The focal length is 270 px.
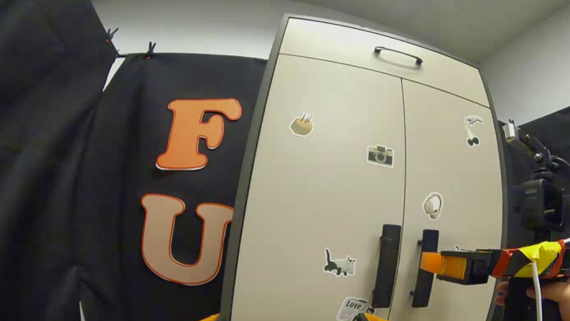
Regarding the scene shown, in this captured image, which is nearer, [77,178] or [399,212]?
[399,212]

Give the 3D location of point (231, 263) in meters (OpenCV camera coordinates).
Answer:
(-0.081, 0.172, 0.358)

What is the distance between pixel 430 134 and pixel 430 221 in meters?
0.188

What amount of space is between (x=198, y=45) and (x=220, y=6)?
21.30 inches

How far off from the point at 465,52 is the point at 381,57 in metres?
2.173

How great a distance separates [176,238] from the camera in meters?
0.780

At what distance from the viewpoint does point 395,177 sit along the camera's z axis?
422mm

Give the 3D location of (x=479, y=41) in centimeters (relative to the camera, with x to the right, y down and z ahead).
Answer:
(166.9, -126.1, 161.9)

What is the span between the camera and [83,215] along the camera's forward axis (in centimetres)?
68.5

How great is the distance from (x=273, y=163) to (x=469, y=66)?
60.8 centimetres

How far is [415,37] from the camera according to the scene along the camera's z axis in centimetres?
188.2

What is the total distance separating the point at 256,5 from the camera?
1.586 metres

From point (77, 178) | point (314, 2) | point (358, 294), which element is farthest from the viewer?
point (314, 2)

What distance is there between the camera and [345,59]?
506 millimetres

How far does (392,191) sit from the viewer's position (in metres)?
0.413

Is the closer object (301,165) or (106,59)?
(301,165)

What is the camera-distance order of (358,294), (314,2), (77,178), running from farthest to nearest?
1. (314,2)
2. (77,178)
3. (358,294)

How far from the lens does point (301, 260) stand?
1.207 feet

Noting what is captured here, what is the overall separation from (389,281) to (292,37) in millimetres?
560

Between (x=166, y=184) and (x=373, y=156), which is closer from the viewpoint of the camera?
(x=373, y=156)

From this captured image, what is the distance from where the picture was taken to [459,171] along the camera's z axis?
43.2 centimetres

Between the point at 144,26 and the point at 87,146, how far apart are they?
1.178 metres

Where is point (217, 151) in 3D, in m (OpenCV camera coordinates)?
(-0.228, -0.038, 0.877)
